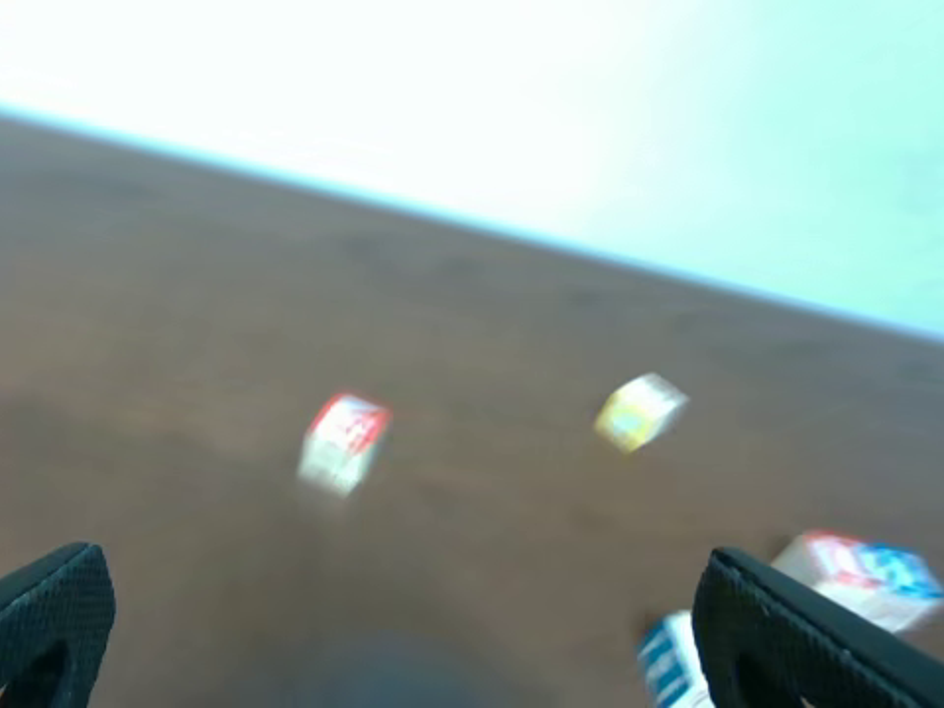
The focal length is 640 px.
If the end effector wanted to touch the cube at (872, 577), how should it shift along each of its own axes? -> right by 239 mm; down by 169 mm; forward by 167 mm
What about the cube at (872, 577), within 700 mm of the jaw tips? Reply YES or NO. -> YES
